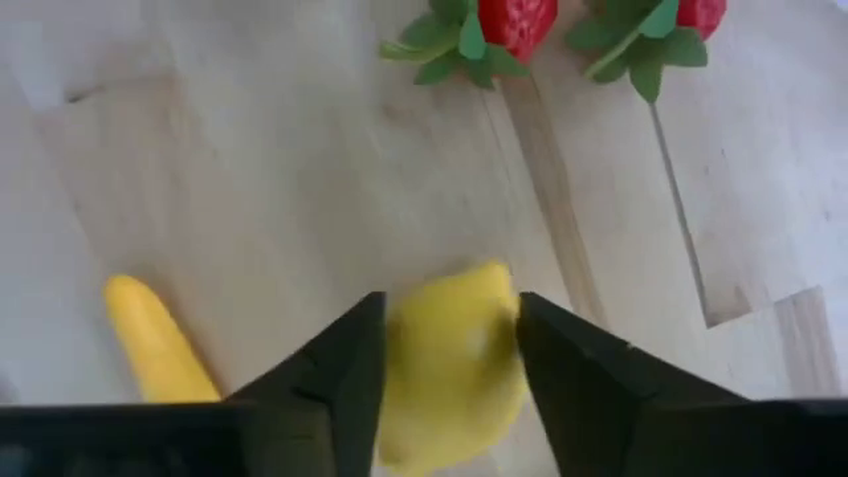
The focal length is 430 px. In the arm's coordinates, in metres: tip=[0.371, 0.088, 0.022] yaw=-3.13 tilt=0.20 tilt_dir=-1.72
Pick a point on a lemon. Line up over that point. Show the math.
Lemon: pixel (451, 361)
Going straight down, the gripper lands at: (464, 311)
Error right in the picture ~ -0.004 m
Error up in the picture ~ -0.011 m
Picture right, in the arm's axes = (cos(yaw), sin(yaw)) = (cos(-3.13), sin(-3.13)) = (-1.000, -0.012)
Picture up, in the arm's axes = (-sin(yaw), cos(yaw)) = (0.012, -1.000)
Move = error right * picture right + error up * picture up = -0.004 * (-1.000, -0.012) + (-0.011) * (0.012, -1.000) = (0.004, 0.011) m
Target = tip + move = (0.371, 0.088) + (0.004, 0.011) = (0.375, 0.099) m
Distance to move = sqrt(0.004**2 + 0.011**2) = 0.012 m
Lined up to begin with (within 0.02 m)? 0.012 < 0.02, so yes
